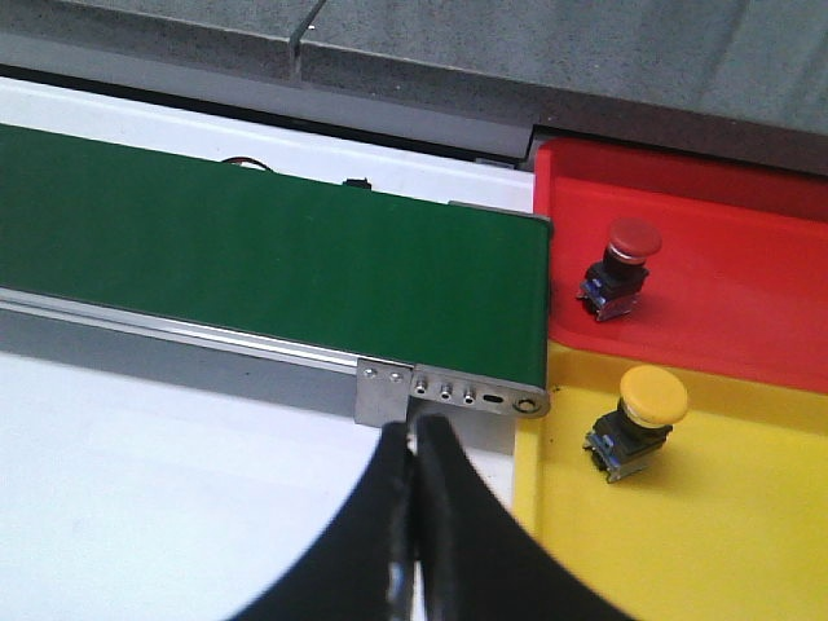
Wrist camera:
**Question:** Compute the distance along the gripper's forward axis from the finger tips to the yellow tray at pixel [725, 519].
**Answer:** 9 inches

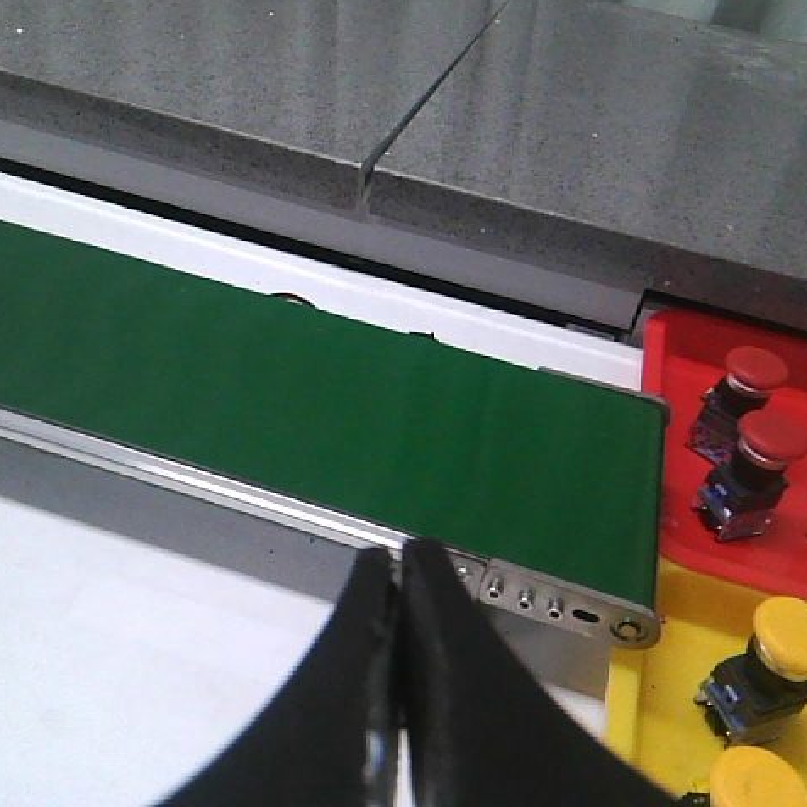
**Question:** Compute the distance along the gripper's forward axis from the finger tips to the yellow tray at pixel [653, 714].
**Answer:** 9 inches

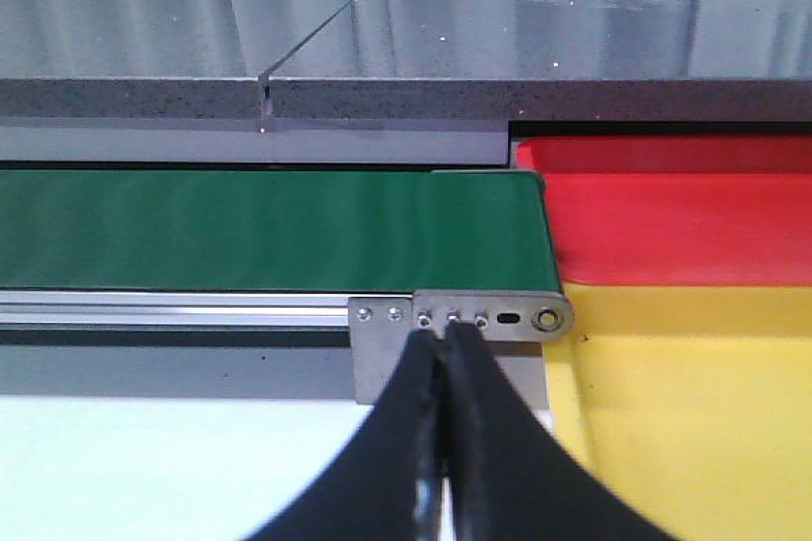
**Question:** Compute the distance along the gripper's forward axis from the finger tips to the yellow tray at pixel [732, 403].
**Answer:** 8 inches

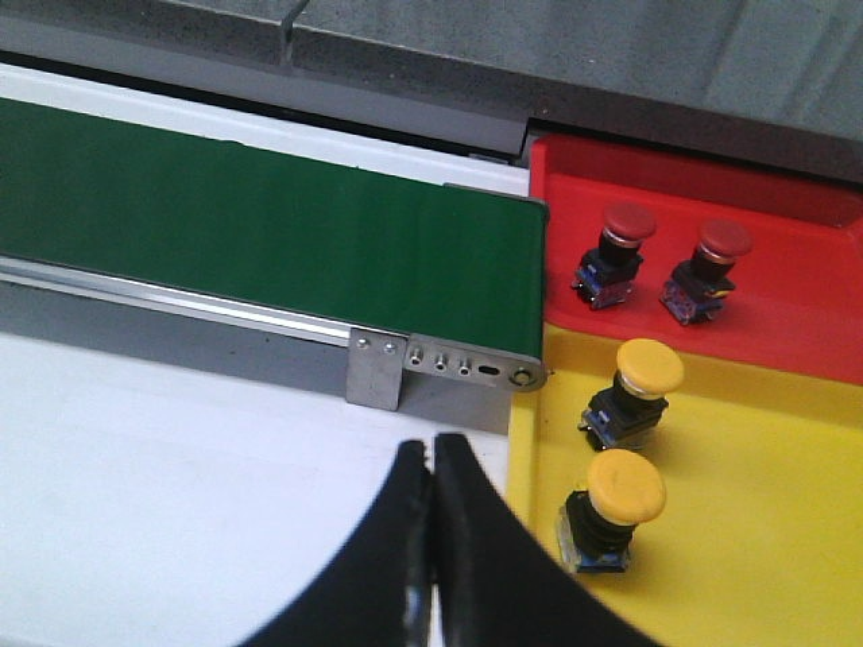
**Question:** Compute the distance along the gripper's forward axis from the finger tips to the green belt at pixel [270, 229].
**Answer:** 12 inches

